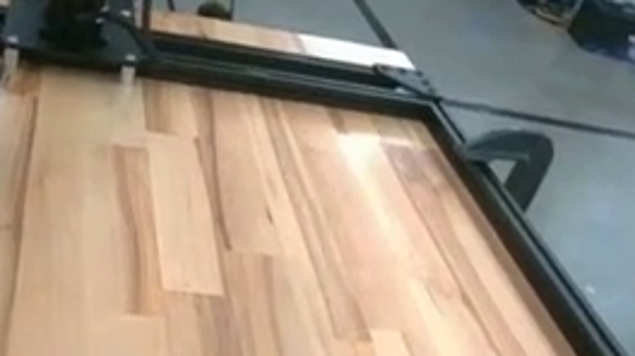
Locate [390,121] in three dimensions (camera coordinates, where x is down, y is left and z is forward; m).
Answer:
(-0.055, -0.070, 0.829)

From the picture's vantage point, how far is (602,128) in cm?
352.3

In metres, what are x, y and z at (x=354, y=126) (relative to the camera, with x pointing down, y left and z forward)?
(-0.049, -0.032, 0.794)

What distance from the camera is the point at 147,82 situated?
741 mm

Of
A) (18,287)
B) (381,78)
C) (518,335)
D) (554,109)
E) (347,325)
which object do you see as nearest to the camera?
(18,287)

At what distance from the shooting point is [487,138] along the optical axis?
2.524 ft

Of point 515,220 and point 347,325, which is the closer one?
point 347,325

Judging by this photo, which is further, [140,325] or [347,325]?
[347,325]

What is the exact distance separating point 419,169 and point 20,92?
367 millimetres

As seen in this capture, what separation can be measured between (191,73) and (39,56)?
147 millimetres

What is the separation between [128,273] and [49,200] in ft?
0.298

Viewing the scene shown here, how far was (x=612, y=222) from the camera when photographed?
2821 millimetres

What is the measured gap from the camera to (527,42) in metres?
4.325

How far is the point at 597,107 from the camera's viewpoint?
147.83 inches

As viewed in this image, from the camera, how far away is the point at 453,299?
0.587 metres

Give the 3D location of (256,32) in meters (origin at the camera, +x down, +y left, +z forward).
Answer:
(-0.162, 0.073, 0.904)

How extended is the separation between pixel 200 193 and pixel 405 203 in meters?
0.184

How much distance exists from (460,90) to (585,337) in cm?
296.1

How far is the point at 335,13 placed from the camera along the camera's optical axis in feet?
12.572

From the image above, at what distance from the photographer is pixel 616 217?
9.410ft

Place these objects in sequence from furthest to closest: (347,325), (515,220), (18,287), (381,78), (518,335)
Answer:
(381,78), (515,220), (518,335), (347,325), (18,287)

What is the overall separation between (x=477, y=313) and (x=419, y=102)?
0.321m
